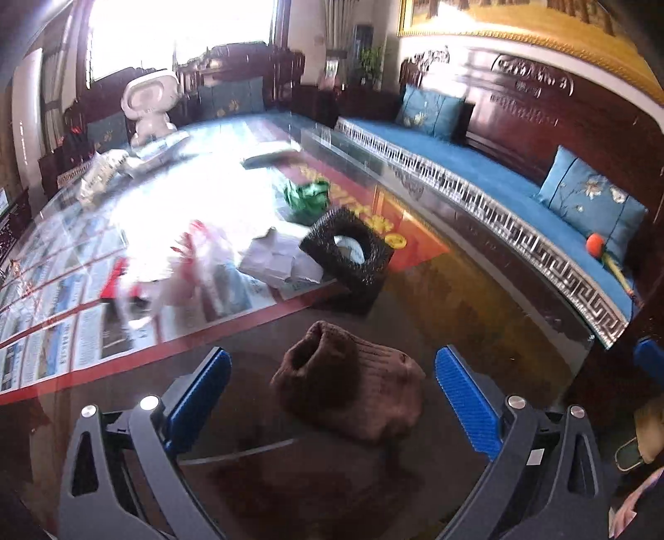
| real distance the green wrapper @ [307, 197] to the white-and-red plastic bag @ [195, 266] | 14.6 cm. |
| camera depth of the black tissue box @ [349, 249] | 21.5 cm. |
| camera-to-spot at pixel [319, 87] distance | 134.4 cm. |
| foreground pick, the green wrapper @ [307, 197] vs the brown knitted hat @ [349, 391] | The brown knitted hat. |
| depth of the white-and-red plastic bag @ [195, 266] | 17.5 cm. |
